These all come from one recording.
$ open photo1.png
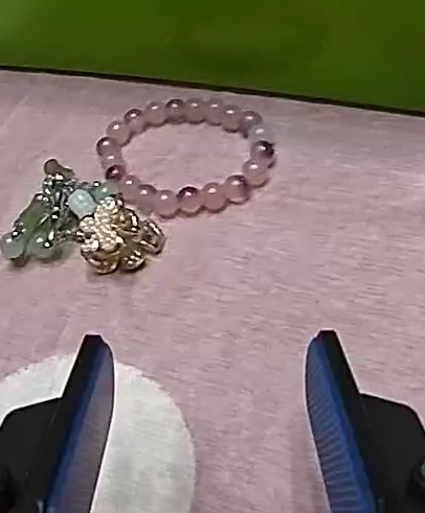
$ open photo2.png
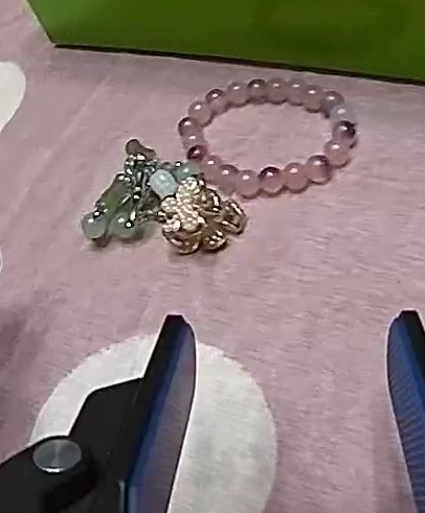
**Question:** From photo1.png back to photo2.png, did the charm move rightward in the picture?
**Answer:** yes

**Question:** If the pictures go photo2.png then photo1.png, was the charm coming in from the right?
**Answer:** yes

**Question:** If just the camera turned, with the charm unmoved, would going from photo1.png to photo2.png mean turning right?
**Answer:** no

